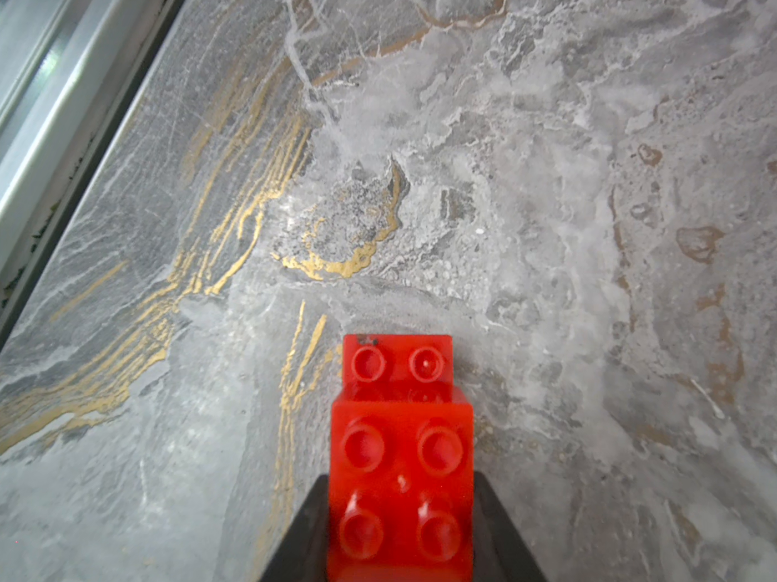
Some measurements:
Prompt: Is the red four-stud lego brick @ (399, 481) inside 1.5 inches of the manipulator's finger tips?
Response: Yes

